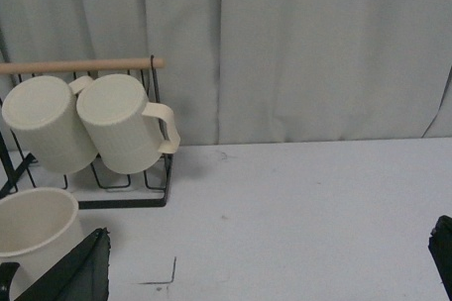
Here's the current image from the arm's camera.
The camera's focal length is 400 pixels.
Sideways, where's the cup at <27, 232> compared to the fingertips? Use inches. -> left 8.4 inches
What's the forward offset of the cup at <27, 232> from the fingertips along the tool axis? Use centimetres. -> 23.4 centimetres
